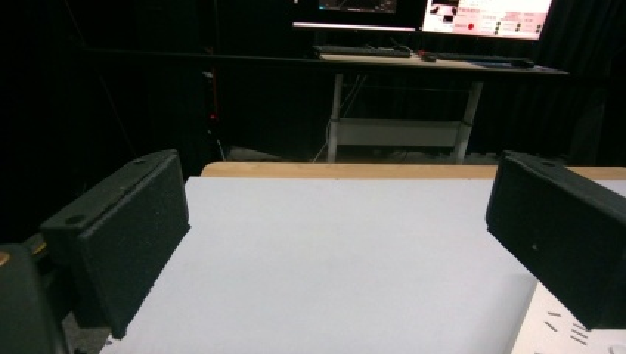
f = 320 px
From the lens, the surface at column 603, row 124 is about 1.37 m away.
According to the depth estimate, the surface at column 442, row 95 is 2.19 m from the camera.
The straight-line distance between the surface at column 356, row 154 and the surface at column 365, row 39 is 0.74 m.
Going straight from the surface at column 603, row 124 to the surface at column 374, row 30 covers 1.08 m.
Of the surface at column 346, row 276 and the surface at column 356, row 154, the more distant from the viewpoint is the surface at column 356, row 154.
